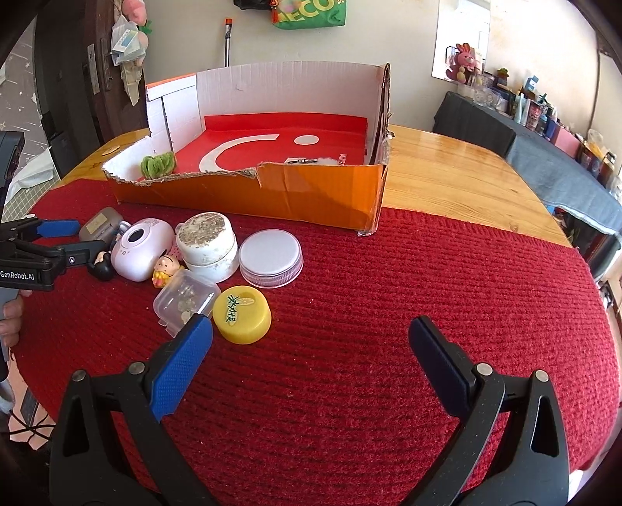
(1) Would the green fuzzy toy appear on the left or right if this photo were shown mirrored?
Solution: Right.
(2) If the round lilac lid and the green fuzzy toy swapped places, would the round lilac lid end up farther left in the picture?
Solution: Yes.
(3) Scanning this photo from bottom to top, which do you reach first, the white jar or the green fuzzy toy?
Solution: The white jar.
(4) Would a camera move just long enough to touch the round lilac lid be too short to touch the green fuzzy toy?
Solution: Yes.
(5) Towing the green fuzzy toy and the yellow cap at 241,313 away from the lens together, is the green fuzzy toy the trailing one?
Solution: No.
